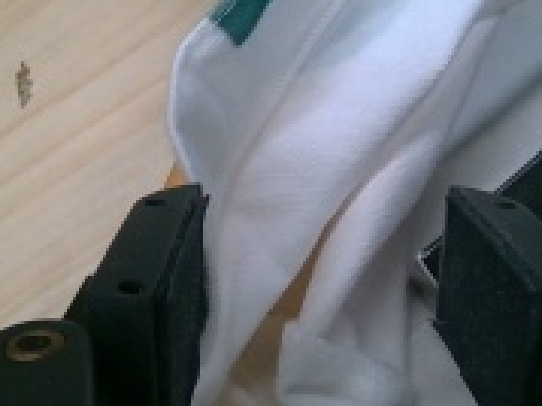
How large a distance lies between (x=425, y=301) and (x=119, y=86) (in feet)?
0.389

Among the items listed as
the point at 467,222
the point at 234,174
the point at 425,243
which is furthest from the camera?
the point at 425,243

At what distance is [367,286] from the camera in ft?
0.558

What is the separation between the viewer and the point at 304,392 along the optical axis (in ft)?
0.467

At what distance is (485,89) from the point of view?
0.625ft

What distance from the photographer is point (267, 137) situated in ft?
0.481

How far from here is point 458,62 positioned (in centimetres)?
16.2

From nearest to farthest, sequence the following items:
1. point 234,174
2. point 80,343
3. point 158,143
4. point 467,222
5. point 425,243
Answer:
point 80,343 → point 467,222 → point 234,174 → point 425,243 → point 158,143

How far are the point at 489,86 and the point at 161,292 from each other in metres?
0.139

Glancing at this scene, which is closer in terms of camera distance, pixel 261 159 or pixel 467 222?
pixel 467 222

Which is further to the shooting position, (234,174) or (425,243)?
(425,243)

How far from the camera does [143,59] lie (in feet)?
0.712

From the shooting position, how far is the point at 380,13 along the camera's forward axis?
0.149 meters

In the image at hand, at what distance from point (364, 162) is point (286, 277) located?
0.032 m

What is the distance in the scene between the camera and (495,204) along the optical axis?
101 millimetres

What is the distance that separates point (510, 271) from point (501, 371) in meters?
0.014

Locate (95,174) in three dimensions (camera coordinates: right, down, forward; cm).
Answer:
(-5.6, -0.9, 21.1)

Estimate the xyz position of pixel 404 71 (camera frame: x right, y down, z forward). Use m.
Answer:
(0.029, -0.029, 0.146)

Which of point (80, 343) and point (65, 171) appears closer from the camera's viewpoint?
point (80, 343)

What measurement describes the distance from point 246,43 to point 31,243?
0.117 meters

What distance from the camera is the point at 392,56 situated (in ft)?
0.481

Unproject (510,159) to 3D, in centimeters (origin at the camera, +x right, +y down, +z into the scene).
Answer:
(6.7, -1.2, 18.4)

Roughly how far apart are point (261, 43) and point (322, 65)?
0.019 m
